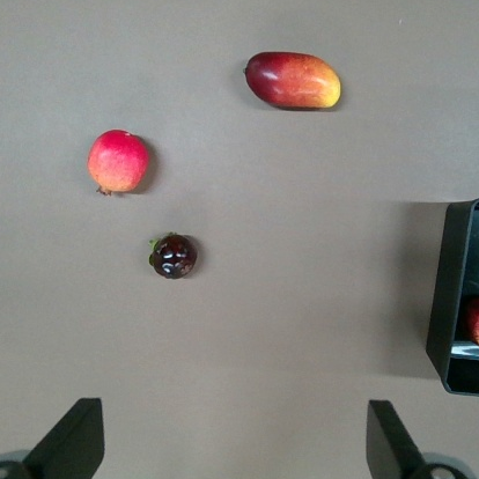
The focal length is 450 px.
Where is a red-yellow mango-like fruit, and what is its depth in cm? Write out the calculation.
Location: (293, 81)
Opposite edges: (247, 80), (340, 80)
Apparent span = 340 - 247 = 93 px
Physical span ~ 11.7 cm
Depth = focal length * physical span / apparent span = 450 * 11.7 / 93 = 56.6 cm
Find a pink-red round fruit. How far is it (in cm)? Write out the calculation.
Location: (118, 162)
Opposite edges: (87, 162), (149, 162)
Apparent span = 149 - 87 = 62 px
Physical span ~ 7.7 cm
Depth = focal length * physical span / apparent span = 450 * 7.7 / 62 = 55.9 cm
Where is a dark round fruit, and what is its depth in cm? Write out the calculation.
Location: (175, 257)
Opposite edges: (153, 246), (193, 266)
Apparent span = sqrt((193 - 153)**2 + (266 - 246)**2) = 45 px
Physical span ~ 6.0 cm
Depth = focal length * physical span / apparent span = 450 * 6.0 / 45 = 60.0 cm
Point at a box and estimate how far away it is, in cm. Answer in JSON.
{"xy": [443, 296], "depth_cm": 58.9}
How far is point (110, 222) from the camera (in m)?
0.639
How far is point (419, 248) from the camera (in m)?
0.625
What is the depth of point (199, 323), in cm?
65.6
